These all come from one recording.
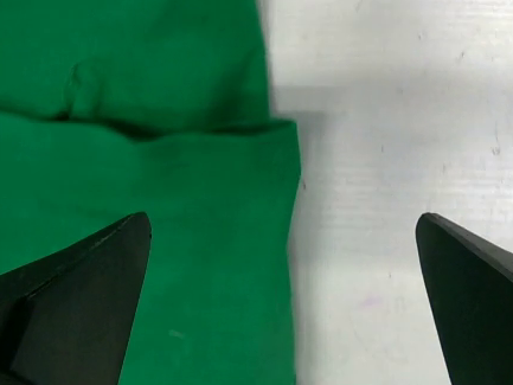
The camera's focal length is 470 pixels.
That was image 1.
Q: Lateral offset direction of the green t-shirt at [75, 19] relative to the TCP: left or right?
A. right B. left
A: B. left
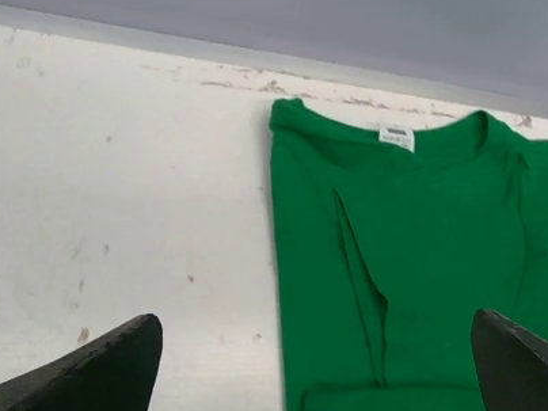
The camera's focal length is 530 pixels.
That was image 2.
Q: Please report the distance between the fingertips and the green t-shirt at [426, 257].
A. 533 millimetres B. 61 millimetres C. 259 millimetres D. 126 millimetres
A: C. 259 millimetres
